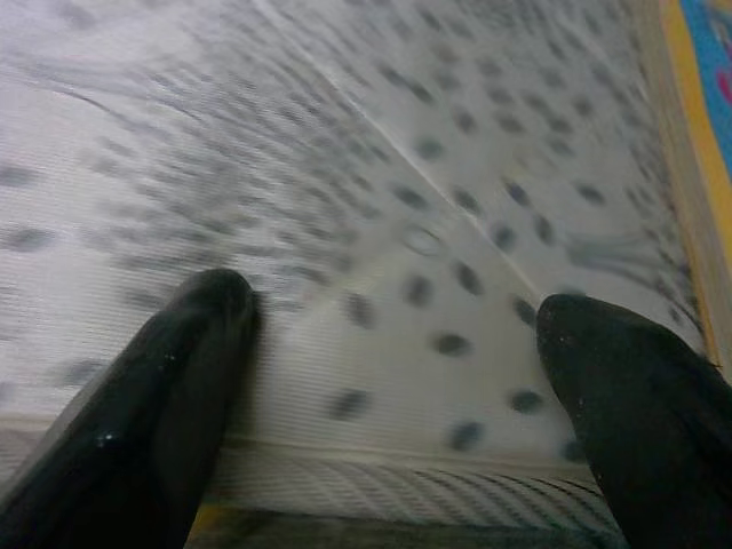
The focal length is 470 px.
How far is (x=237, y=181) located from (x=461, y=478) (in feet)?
0.267

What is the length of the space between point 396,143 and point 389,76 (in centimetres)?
2.5

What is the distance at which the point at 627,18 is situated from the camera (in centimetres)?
17.5

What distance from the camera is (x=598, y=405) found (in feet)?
0.256

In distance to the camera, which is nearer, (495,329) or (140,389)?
(140,389)

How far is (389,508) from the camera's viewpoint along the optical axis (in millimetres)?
88

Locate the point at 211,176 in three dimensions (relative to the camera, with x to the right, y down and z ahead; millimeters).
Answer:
(-37, -23, 109)

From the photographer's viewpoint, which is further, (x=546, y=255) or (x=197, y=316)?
(x=546, y=255)

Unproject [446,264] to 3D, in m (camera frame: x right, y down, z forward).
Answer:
(0.018, -0.002, 0.112)

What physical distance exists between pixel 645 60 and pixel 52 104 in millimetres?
186

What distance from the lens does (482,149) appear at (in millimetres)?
131

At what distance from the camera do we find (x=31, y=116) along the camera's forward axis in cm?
10.7

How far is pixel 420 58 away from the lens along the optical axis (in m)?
0.141

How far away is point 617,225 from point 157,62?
0.131 meters

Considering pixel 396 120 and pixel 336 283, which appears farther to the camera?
pixel 396 120

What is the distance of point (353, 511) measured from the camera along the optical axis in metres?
0.086

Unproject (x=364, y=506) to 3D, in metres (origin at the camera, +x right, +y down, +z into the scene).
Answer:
(-0.001, 0.043, 0.087)

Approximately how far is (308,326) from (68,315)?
46 mm

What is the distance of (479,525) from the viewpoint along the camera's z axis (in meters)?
0.089

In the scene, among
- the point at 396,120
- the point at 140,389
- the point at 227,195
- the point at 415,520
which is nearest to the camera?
the point at 140,389

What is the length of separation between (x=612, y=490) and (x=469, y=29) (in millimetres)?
139

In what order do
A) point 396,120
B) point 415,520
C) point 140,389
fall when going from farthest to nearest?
1. point 396,120
2. point 415,520
3. point 140,389

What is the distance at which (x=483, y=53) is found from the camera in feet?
0.487
